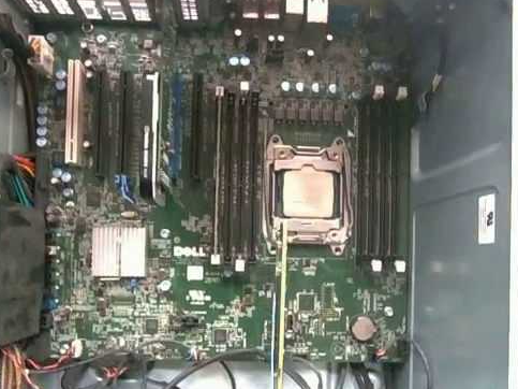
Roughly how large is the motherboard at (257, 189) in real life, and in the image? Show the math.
Real size: about 30.9 cm
Edges: (49, 189), (407, 189)
Size in pixels = 407 - 49 = 358 px
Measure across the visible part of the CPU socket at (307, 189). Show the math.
Real size: about 8.3 cm
Edges: (307, 146), (307, 243)
Size in pixels = 243 - 146 = 97 px
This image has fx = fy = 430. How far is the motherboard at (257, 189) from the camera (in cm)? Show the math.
Distance from the camera = focal length * real size / size in pixels = 430 * 30.9 / 358 = 37.1 cm
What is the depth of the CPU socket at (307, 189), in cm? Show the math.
Distance from the camera = focal length * real size / size in pixels = 430 * 8.3 / 97 = 36.8 cm
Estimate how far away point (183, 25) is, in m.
0.36
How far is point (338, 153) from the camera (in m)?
0.37
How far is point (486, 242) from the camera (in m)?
0.27
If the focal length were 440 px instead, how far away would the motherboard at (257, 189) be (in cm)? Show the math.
Distance from the camera = focal length * real size / size in pixels = 440 * 30.9 / 358 = 38.0 cm
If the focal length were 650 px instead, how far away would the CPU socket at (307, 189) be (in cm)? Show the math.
Distance from the camera = focal length * real size / size in pixels = 650 * 8.3 / 97 = 55.6 cm
